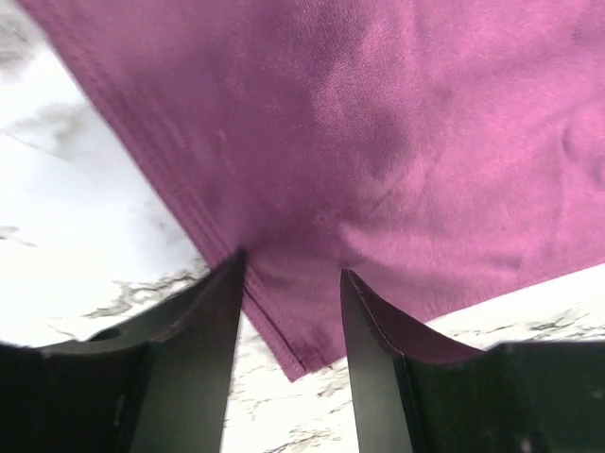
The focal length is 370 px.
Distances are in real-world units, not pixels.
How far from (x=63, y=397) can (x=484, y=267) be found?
171 mm

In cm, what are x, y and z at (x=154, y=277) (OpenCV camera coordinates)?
(-6.4, 2.0, 15.7)

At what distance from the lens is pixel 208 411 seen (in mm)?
98

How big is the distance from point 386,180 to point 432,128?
2.5 centimetres

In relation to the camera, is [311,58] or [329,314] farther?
[329,314]

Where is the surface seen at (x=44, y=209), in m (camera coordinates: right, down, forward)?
(-0.095, -0.008, 0.134)

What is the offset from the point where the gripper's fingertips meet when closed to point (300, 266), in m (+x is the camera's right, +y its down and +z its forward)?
(0.004, -0.003, 0.012)

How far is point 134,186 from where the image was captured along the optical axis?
0.13 m

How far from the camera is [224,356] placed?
0.12 meters

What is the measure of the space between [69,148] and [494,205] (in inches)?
6.39

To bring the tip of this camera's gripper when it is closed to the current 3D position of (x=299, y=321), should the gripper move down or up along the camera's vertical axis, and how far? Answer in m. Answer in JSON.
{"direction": "down", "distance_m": 0.025}

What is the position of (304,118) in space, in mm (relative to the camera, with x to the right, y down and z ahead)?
(0, -39, 127)

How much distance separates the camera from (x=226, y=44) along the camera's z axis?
111 mm

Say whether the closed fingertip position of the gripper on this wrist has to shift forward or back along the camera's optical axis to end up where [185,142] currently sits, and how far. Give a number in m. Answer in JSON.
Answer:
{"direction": "back", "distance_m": 0.023}

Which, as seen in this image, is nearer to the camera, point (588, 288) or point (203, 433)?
point (203, 433)

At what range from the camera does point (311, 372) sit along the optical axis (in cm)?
19.7

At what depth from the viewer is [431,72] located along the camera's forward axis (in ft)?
0.40

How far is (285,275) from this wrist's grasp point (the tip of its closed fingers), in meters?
0.01

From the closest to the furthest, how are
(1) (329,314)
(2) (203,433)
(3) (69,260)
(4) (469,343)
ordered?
(2) (203,433) < (3) (69,260) < (1) (329,314) < (4) (469,343)

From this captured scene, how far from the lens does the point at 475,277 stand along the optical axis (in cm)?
17.5

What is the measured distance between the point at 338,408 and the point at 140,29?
220 millimetres

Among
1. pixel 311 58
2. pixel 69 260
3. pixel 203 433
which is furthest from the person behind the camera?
pixel 69 260

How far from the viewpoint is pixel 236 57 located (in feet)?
0.37

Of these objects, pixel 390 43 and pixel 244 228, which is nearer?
pixel 390 43

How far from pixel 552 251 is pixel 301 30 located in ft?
0.49

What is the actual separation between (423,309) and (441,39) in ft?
0.39

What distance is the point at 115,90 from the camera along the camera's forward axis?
0.374 ft
